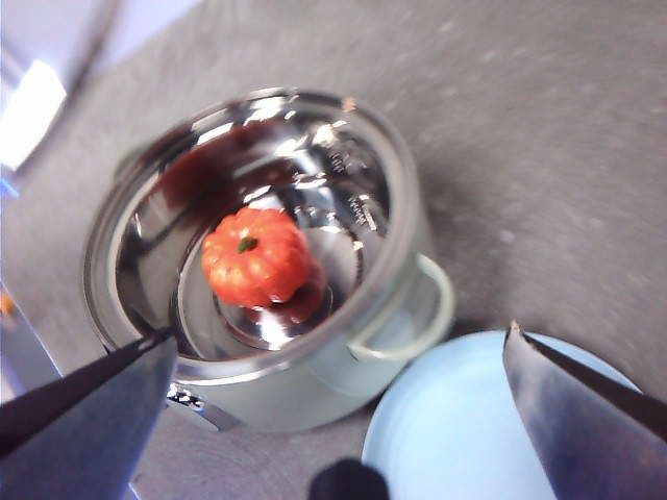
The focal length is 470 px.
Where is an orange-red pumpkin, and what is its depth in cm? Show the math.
Location: (255, 255)
Endpoints: (212, 287), (301, 231)
Apparent size = √((301 − 212)² + (287 − 231)²) = 105 px
Physical size ≈ 7.6 cm
Depth = focal length × physical size / apparent size = 470 × 7.6 / 105 = 34.0 cm
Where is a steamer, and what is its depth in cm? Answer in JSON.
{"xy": [313, 391], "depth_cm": 28.6}
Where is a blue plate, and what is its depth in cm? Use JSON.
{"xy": [459, 427], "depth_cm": 33.8}
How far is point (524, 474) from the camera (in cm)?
31.2
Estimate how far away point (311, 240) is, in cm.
44.1
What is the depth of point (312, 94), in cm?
36.6
